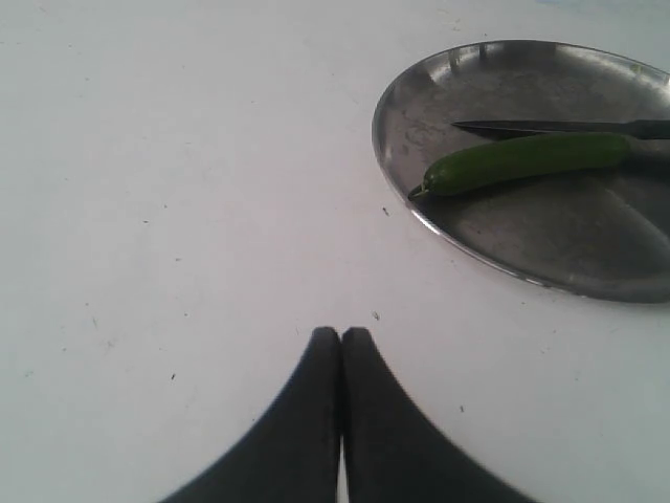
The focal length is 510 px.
the spot at [372, 47] / the spot at [458, 297] distance (centimetres) ... 24.4
measured depth of the spot at [341, 364] (centimetres) ... 9.6
the spot at [372, 47] depth value (centimetres) ... 40.4
depth of the spot at [496, 152] (centimetres) ... 27.2
